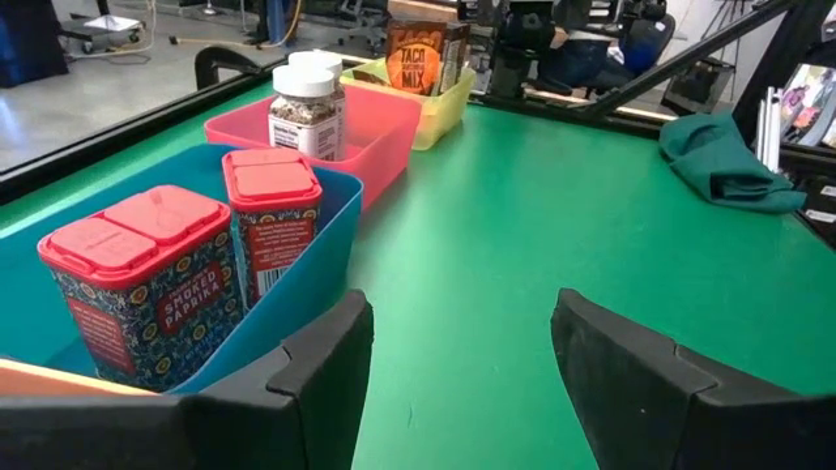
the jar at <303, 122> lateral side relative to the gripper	Left.
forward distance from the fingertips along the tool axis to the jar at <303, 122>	244 millimeters.
